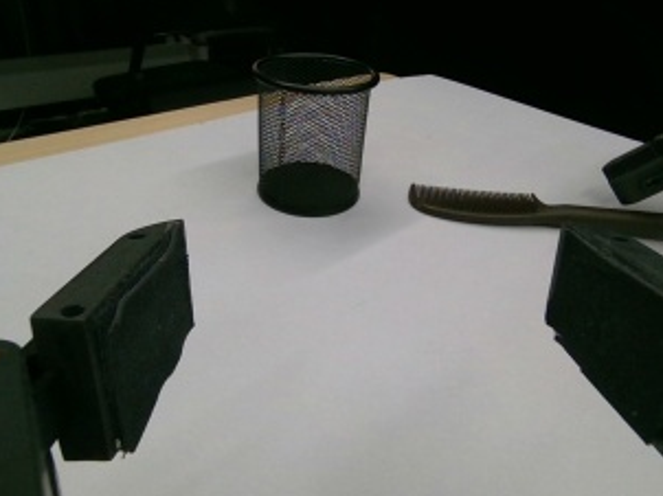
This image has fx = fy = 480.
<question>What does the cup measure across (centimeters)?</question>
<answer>Around 7.4 cm, I'd say.</answer>
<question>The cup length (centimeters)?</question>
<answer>Around 12.7 cm long.</answer>
